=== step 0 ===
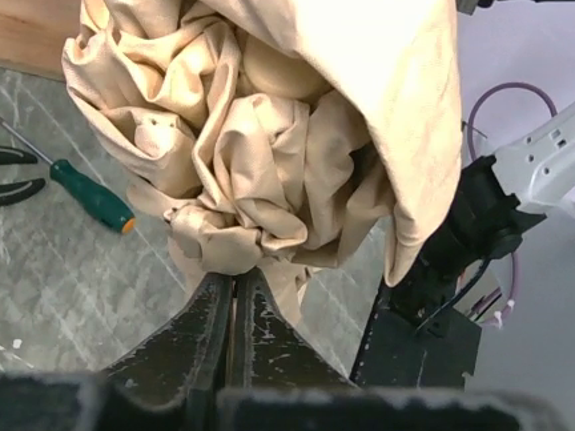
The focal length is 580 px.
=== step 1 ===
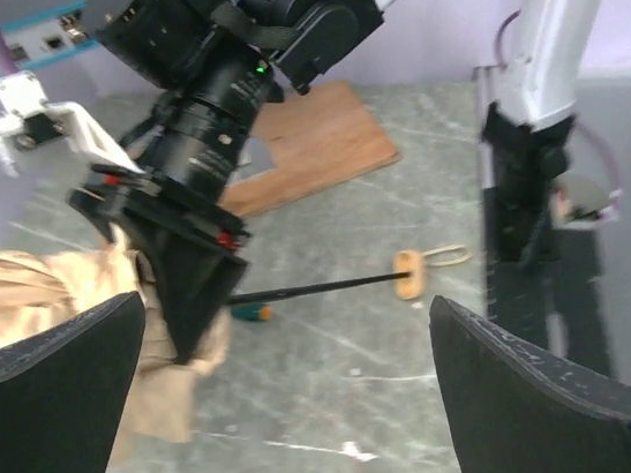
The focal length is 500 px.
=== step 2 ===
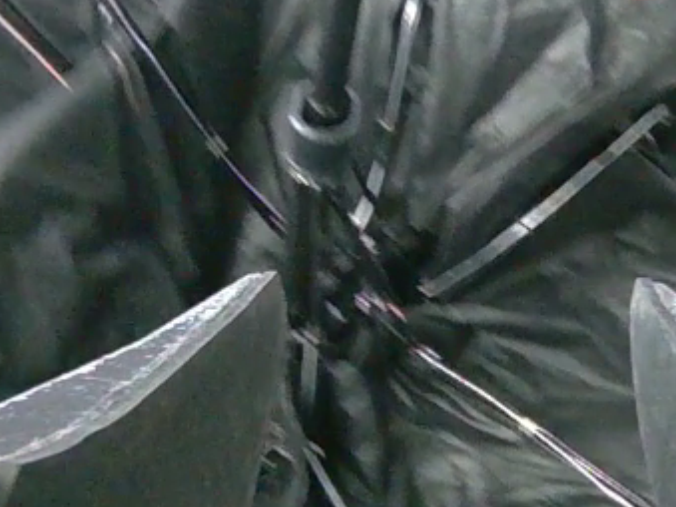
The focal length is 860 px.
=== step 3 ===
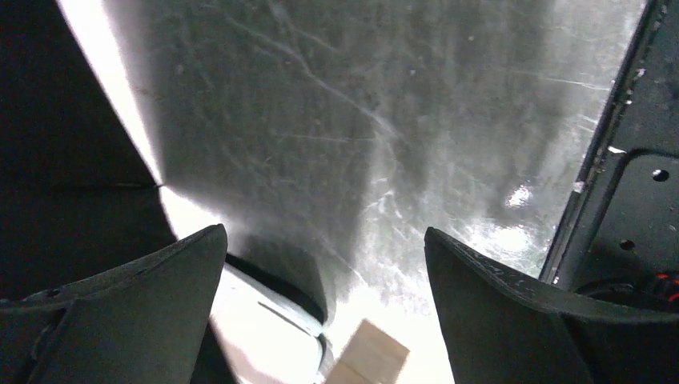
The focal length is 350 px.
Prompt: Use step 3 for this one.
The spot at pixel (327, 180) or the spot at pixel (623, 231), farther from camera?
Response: spot at pixel (327, 180)

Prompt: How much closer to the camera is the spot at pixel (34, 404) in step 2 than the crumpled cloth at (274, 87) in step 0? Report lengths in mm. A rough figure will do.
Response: 20

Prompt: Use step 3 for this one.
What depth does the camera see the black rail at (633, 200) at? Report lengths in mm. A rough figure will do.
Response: 182

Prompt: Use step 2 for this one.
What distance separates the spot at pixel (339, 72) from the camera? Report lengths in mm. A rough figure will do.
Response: 211

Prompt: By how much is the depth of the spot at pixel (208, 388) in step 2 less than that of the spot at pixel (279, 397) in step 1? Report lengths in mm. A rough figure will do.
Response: 413

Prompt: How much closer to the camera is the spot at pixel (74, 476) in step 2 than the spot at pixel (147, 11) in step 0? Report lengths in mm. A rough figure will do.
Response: 37

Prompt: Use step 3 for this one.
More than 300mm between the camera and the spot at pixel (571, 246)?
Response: No.

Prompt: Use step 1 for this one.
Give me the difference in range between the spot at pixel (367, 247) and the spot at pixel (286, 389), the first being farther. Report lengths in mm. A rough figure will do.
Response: 103

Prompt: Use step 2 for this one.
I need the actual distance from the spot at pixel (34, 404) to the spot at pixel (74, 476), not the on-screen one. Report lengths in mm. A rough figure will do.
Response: 19

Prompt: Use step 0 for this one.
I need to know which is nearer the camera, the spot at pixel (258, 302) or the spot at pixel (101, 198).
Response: spot at pixel (258, 302)

